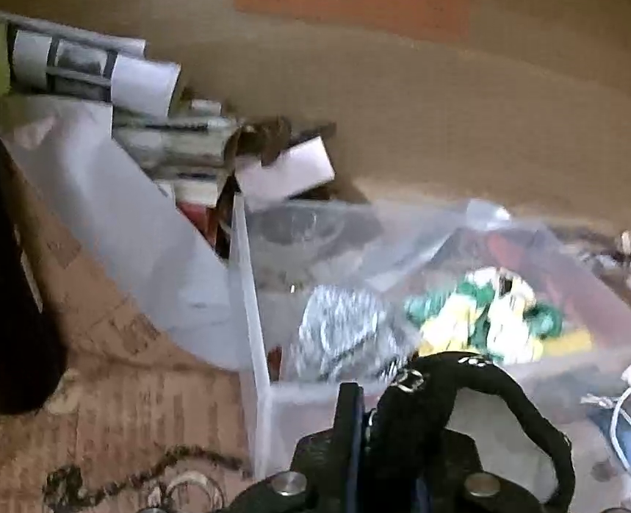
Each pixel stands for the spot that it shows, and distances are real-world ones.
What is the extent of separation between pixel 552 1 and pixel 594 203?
0.832 ft

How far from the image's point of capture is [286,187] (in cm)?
34.4

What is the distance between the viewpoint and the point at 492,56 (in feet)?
1.219

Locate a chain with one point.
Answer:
(92, 492)

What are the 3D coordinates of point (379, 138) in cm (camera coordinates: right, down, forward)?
(5.7, -11.0, 41.0)

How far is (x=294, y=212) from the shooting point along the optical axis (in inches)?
12.07

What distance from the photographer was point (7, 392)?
214mm

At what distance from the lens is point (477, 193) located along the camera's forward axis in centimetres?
45.2

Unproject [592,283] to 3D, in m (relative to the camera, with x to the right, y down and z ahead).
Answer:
(0.204, 0.018, 0.289)

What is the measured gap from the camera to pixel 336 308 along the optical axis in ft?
0.804

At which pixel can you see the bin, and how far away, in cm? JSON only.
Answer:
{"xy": [255, 323], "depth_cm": 19.4}

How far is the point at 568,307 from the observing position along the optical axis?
31.4 cm

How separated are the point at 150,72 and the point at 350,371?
0.662 feet

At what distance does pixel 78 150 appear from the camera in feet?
0.776

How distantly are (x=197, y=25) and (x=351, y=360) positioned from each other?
29.4 cm

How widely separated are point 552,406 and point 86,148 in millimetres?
317

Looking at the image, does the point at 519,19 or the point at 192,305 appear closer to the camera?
the point at 192,305

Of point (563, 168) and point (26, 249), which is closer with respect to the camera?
point (26, 249)

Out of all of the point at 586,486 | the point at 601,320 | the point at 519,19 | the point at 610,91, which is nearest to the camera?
the point at 586,486

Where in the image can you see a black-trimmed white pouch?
(490, 404)
